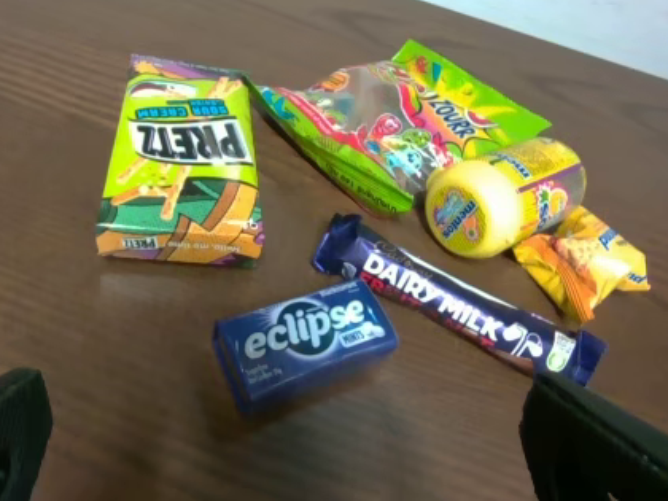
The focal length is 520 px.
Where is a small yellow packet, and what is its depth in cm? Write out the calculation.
Pixel: (584, 263)
Edges: (545, 289), (625, 240)
Span in pixels = sqrt((625 - 545)^2 + (289 - 240)^2) = 94 px
Physical span ≈ 5.2 cm
Depth = focal length * physical span / span in pixels = 520 * 5.2 / 94 = 28.8 cm
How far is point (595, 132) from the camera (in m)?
0.45
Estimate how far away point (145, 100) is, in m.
0.29
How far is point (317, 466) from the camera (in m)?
0.21
